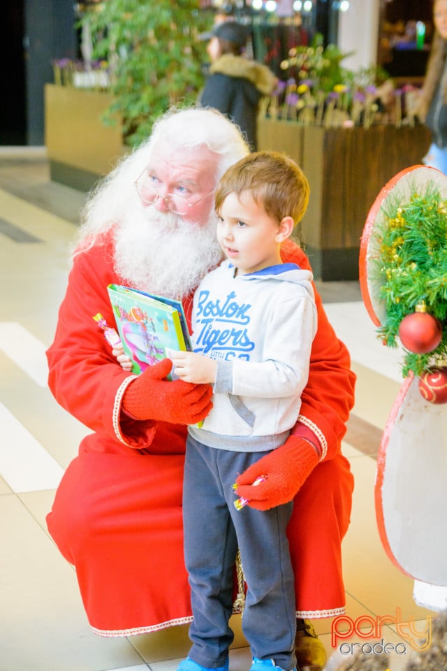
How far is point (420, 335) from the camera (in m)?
1.58
